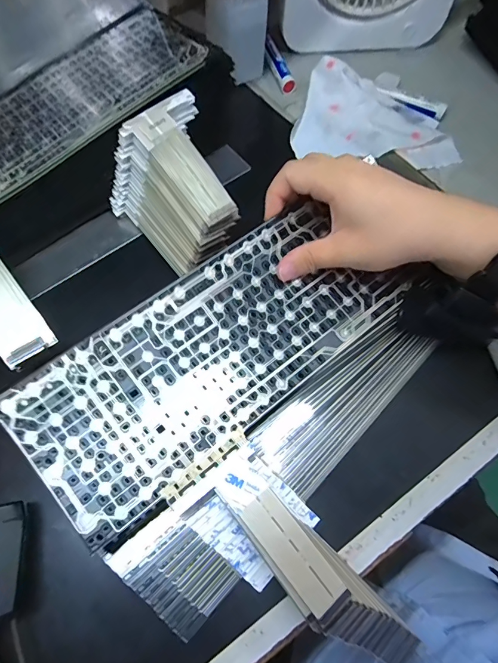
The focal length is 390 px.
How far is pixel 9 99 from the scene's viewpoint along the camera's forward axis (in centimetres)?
36.6

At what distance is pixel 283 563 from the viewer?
0.232m

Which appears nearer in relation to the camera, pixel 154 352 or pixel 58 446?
pixel 58 446

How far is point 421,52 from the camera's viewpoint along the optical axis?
551 mm

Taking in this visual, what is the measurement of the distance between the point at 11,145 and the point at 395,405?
39.5 centimetres

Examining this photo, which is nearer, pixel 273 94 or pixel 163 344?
pixel 163 344

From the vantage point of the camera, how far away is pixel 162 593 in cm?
24.3

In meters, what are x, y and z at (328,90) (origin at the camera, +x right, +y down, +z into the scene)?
(0.084, -0.261, 0.458)

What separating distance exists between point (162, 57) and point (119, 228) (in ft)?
0.497

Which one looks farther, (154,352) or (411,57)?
(411,57)

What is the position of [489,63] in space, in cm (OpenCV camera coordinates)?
(29.2, -32.5, 53.2)

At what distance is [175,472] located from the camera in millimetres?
249

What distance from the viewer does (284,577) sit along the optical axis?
0.757 ft

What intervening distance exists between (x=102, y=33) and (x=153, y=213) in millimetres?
197

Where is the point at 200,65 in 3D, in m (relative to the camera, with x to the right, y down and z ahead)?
(-0.044, -0.227, 0.353)

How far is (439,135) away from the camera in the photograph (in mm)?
464

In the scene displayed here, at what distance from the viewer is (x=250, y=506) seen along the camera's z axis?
243 mm

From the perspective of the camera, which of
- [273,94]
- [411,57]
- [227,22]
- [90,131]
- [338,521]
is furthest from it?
[411,57]

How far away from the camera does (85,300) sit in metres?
0.340

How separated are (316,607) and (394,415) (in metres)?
0.155

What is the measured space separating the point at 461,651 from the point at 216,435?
0.220 metres

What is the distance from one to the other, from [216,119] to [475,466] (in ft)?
1.643

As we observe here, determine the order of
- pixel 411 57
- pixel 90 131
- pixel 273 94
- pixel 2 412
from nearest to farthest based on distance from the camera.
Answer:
pixel 2 412, pixel 90 131, pixel 273 94, pixel 411 57
